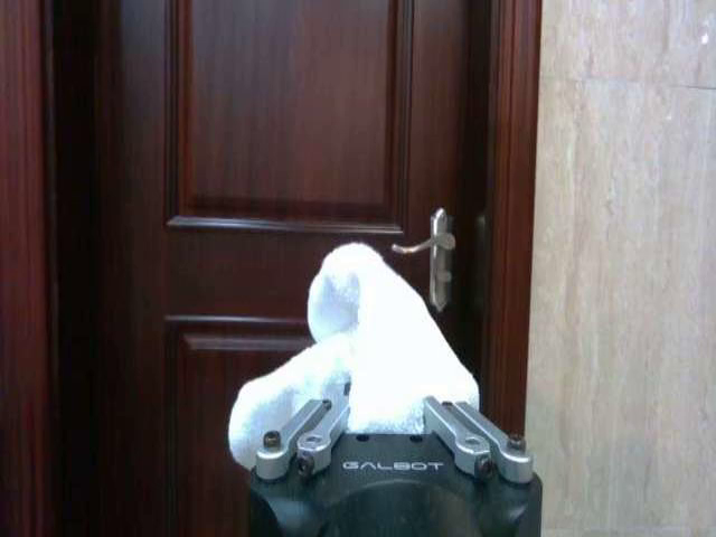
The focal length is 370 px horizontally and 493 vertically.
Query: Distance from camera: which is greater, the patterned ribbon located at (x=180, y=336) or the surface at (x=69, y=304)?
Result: not in the image
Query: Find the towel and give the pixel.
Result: (x=364, y=352)
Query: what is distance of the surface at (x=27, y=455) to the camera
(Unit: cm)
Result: 55.4 cm
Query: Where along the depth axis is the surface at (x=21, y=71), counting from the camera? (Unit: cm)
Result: 52.9 cm
